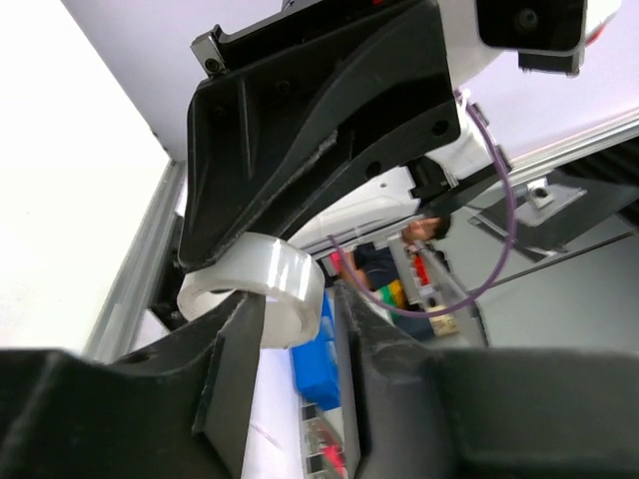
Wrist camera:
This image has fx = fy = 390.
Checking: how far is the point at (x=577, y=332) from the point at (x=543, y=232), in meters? Measured in 3D, the distance from the point at (x=577, y=332) to the point at (x=543, y=232) is 2.249 meters.
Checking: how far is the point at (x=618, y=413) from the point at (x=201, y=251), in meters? Measured in 3D, the distance from the point at (x=618, y=413) to the point at (x=201, y=251) is 0.111 meters.
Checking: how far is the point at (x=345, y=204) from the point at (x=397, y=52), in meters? Measured in 3D, the distance from the point at (x=345, y=204) to the point at (x=397, y=52) is 0.358 meters.
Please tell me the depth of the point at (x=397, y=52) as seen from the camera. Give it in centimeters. The estimated depth of the point at (x=397, y=52) from the camera is 13.6 centimeters.
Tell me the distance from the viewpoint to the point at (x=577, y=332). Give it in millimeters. Measured from the camera, the point at (x=577, y=332) is 2528 millimeters away.
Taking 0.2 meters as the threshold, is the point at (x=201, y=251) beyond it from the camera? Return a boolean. False
